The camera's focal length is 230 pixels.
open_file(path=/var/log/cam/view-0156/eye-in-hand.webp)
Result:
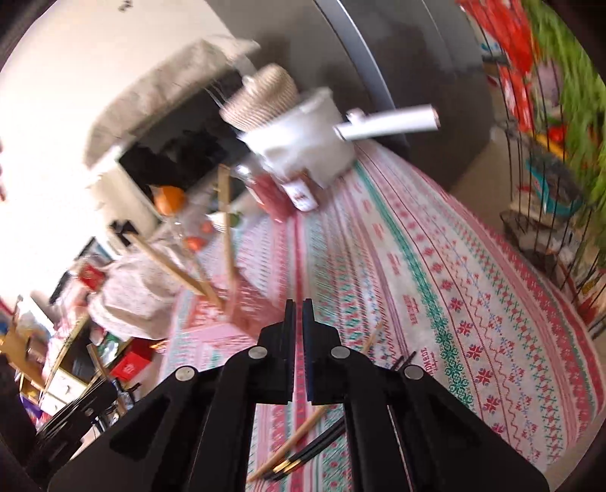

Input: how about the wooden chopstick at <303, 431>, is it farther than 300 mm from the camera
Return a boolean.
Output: false
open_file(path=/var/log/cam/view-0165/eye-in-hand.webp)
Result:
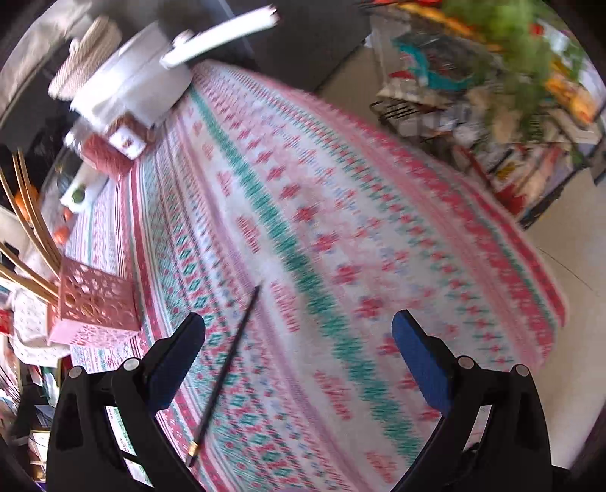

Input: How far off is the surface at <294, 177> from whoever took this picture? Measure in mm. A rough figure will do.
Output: 188
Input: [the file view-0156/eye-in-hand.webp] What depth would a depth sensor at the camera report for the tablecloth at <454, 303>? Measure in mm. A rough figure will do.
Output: 198
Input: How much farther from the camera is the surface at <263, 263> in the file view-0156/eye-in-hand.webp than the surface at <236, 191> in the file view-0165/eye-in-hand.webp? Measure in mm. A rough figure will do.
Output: 214
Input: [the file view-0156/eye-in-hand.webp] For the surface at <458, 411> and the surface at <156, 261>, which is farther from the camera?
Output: surface at <156, 261>
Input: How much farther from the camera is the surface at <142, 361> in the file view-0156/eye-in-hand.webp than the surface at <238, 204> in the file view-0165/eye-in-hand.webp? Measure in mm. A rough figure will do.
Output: 658
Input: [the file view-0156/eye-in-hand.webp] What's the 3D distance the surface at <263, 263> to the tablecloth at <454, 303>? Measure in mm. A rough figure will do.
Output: 319
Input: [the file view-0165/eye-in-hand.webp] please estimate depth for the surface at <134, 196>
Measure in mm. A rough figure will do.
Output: 281
